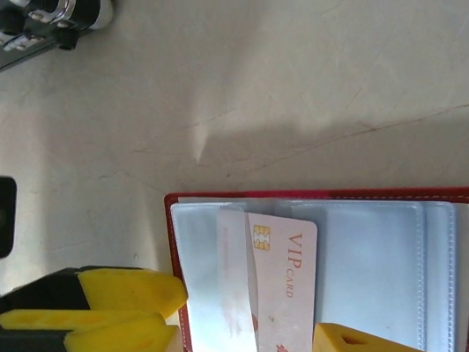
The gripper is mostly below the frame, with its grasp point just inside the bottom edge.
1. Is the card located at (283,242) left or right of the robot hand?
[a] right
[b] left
[a]
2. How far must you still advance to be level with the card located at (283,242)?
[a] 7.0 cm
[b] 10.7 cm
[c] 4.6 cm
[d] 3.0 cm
[a]
